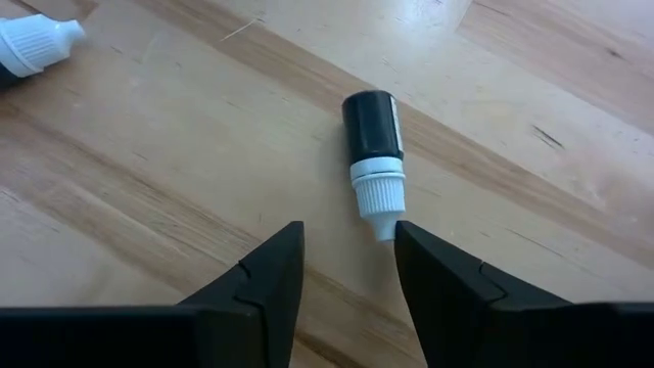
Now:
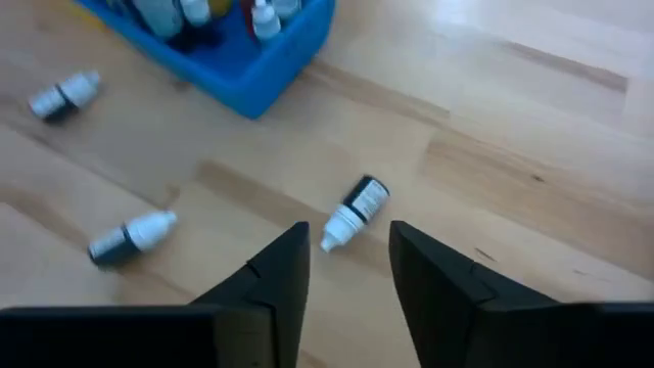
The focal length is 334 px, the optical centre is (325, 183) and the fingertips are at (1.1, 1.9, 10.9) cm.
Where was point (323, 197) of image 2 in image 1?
[329, 41]
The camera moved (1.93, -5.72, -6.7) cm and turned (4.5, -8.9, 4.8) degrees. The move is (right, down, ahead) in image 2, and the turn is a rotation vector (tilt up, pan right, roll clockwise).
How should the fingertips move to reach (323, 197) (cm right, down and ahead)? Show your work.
Match in image 1: (329, 41)
Lens distortion: small
Corrected for the turn = (329, 41) rotated by (-4.5, 8.9, -4.8) degrees = (370, 68)
Shift in y = 68 - 197 = -129 px
Pixels from centre = 68 - 183 = -115 px
Depth = (focal length · move down - pixels from centre · move ahead) / shift = (334 · (-5.72) - (-115) · (-6.7)) / (-129) = (-1910.48 - 770.5) / (-129) = -2680.98 / (-129) = 20.8 cm
Right of the camera = (x - centre x) · depth / focal length = (323 - 325) · 20.8 / 334 = -0.1 cm
Down from the camera = (y - centre y) · depth / focal length = (197 - 183) · 20.8 / 334 = 0.9 cm
Offset = (right, down, depth) - fingertips = (-0.1, 0.9, 20.8) - (1.1, 1.9, 10.9) = (-1.2, -1.0, 9.9) cm
If I closed now, would that point be between the fingertips? no
